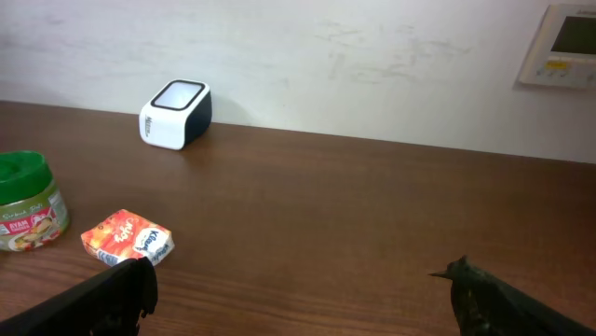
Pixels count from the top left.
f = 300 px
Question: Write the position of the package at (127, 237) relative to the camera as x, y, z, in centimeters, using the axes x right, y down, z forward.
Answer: (-16.7, 7.0, 29.8)

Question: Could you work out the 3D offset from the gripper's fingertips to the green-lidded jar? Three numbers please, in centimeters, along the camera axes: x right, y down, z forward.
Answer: (-25.7, 1.1, 20.0)

